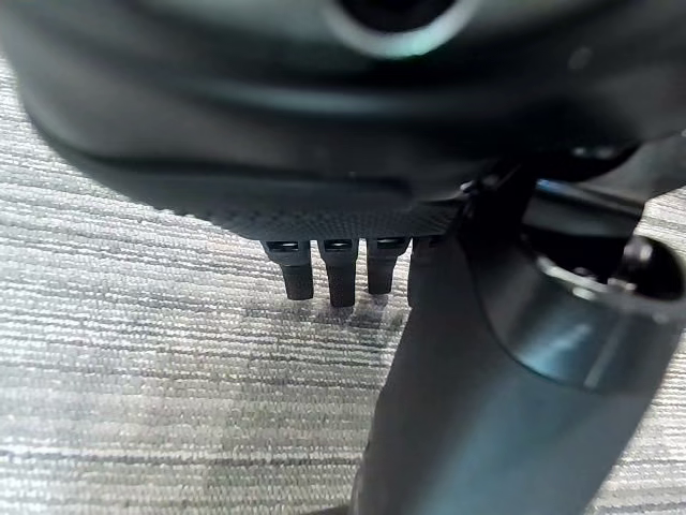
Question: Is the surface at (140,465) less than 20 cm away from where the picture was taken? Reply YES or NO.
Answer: YES

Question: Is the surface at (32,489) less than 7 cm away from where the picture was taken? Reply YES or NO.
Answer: NO

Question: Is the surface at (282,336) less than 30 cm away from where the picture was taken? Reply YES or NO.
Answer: YES

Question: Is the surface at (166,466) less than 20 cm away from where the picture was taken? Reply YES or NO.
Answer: YES

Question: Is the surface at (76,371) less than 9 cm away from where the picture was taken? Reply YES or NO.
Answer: NO

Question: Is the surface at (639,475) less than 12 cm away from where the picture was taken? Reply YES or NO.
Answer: NO

